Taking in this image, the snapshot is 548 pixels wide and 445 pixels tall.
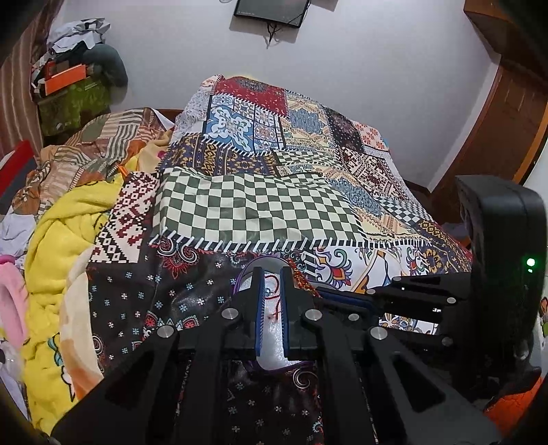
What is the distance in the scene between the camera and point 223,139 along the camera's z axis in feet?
1.394

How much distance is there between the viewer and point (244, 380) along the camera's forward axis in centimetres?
12.9

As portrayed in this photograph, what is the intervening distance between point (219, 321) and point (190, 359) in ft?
0.066

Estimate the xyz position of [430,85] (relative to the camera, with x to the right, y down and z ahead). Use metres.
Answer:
(1.272, -1.105, 1.093)

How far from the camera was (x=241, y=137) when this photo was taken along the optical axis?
18.62 inches

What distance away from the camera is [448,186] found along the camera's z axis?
1559 millimetres

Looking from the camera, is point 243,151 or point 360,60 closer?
point 243,151

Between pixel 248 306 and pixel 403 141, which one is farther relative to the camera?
pixel 403 141

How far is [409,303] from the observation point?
11.3 cm

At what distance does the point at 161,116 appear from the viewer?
0.687 metres

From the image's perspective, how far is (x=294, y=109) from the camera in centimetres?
62.6

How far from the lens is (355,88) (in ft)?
3.924

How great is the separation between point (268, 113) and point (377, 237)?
0.480m

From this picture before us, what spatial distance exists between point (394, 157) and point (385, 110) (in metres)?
0.507

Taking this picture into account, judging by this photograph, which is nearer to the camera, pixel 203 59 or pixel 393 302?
pixel 393 302

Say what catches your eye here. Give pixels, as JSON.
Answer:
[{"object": "dark screen", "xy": [271, 12]}, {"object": "yellow blanket", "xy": [58, 239]}]

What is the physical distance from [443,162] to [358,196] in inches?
88.38

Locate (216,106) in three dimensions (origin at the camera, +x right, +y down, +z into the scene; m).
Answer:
(-0.145, -0.284, 0.459)
